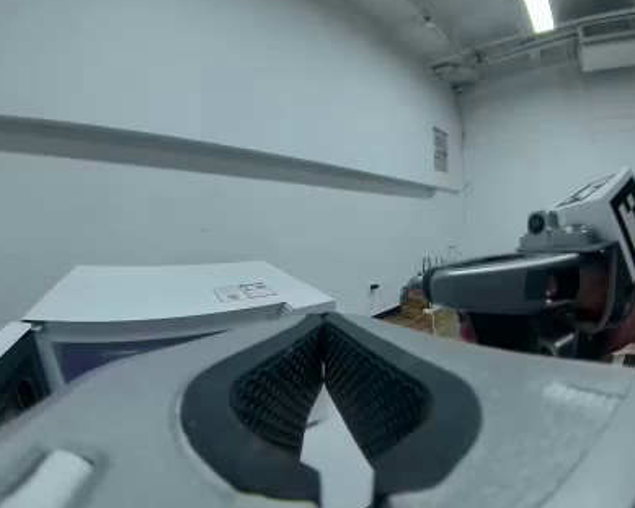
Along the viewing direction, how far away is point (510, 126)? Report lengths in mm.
2508
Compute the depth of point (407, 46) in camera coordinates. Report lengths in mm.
2078
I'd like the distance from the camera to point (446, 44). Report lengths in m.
1.913
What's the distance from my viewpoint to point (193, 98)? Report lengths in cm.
108.6
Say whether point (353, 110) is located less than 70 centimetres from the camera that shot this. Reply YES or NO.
NO
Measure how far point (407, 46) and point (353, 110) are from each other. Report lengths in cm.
143.0
